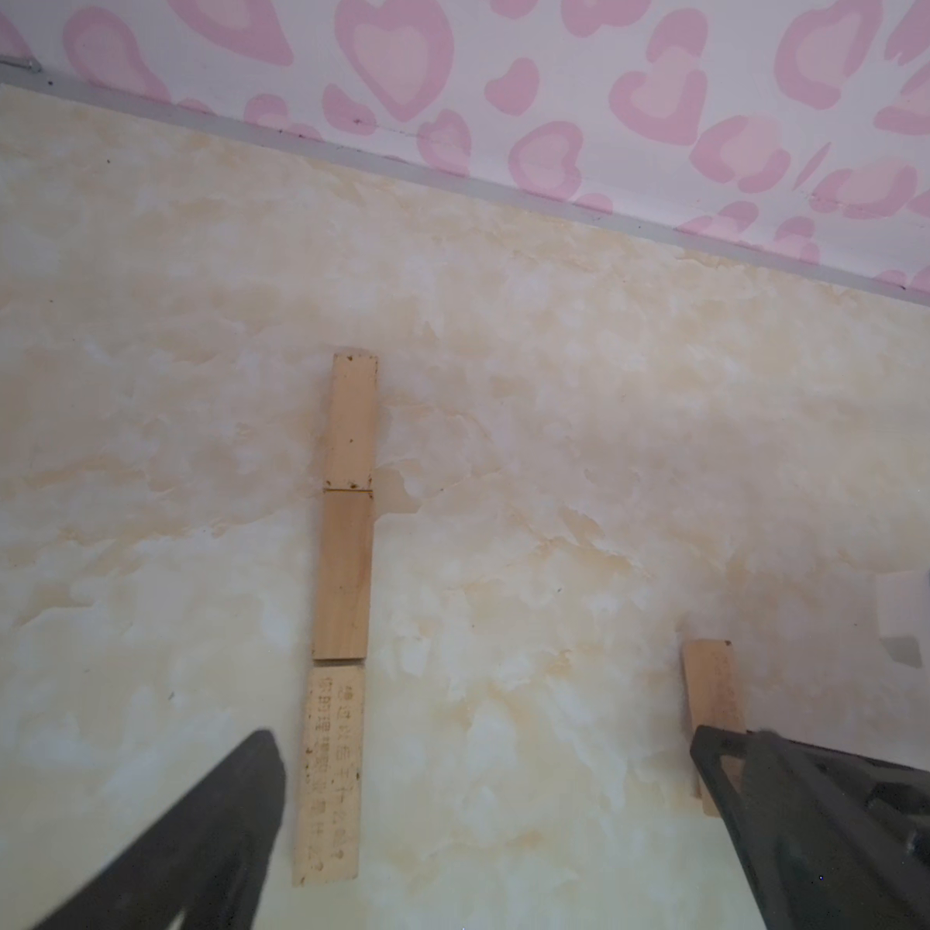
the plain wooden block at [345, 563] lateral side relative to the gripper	left
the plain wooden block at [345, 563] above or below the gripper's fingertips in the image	above
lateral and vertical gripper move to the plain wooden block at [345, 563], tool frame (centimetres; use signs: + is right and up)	[-8.1, -6.6]
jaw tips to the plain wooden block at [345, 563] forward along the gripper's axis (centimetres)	14.1
